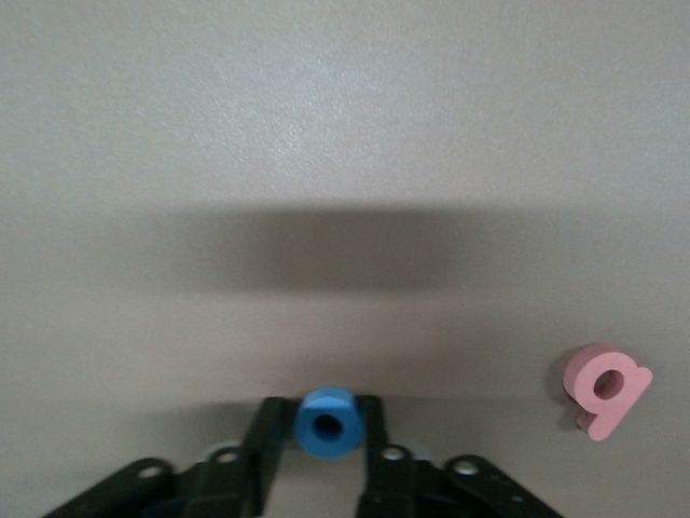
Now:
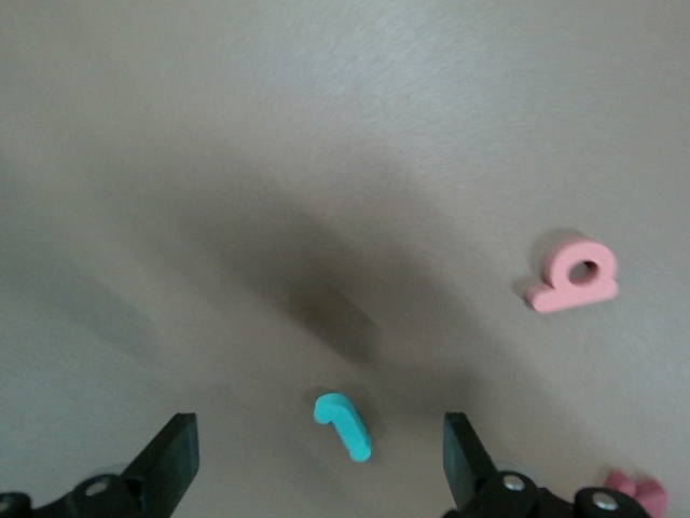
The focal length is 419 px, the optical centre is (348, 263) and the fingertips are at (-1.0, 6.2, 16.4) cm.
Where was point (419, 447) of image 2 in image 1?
out of view
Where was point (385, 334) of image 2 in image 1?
out of view
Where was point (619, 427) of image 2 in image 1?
out of view
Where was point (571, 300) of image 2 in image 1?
[616, 418]
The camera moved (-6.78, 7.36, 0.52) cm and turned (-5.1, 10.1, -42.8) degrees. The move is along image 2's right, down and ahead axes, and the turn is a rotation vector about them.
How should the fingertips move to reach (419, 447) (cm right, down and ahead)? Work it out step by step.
Same point in image 1: out of view, so can't triangulate
Depth ≈ 18.9 cm
Right of the camera = (x − centre x) × depth / focal length = (419 − 348) × 18.9 / 419 = 3.2 cm
Down from the camera = (y − centre y) × depth / focal length = (447 − 263) × 18.9 / 419 = 8.3 cm
From the fingertips = (right, down, depth) − fingertips = (3.2, 8.3, 18.9) − (-1.0, 6.2, 16.4) = (4.2, 2.1, 2.5) cm
Would the fingertips close on that exact spot? no
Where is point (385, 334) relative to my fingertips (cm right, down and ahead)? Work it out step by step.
Same point in image 1: out of view, so can't triangulate
Depth ≈ 17.4 cm
Right of the camera = (x − centre x) × depth / focal length = (385 − 348) × 17.4 / 419 = 1.5 cm
Down from the camera = (y − centre y) × depth / focal length = (334 − 263) × 17.4 / 419 = 2.9 cm
From the fingertips = (right, down, depth) − fingertips = (1.5, 2.9, 17.4) − (-1.0, 6.2, 16.4) = (2.5, -3.3, 1.0) cm
Would the fingertips close on that exact spot? no
